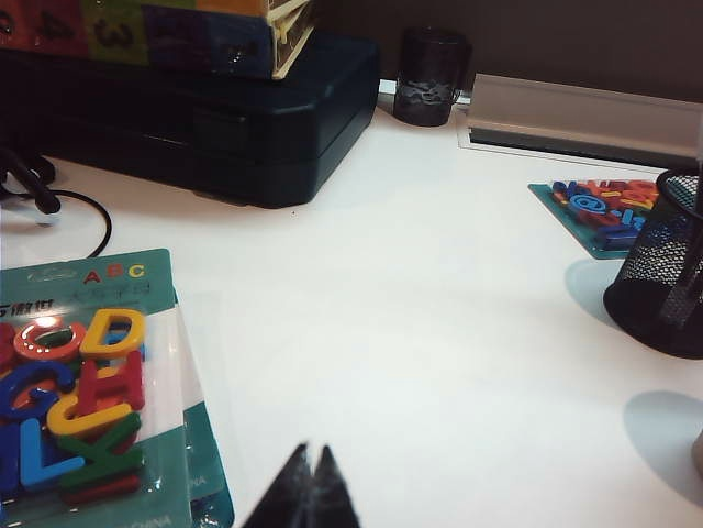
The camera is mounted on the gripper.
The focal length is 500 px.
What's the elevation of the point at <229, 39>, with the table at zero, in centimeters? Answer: 12.1 centimetres
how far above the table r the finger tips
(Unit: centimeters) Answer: 14.1 centimetres
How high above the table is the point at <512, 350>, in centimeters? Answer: 0.0 centimetres
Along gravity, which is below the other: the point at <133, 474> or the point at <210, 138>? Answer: The point at <133, 474>
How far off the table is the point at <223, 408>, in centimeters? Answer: 0.0 centimetres
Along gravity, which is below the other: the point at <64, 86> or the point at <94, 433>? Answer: The point at <94, 433>
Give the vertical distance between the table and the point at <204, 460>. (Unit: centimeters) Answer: 1.7 centimetres
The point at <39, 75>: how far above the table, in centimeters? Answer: 7.9 centimetres
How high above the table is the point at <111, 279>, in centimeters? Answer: 3.2 centimetres
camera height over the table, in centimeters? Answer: 22.9 centimetres
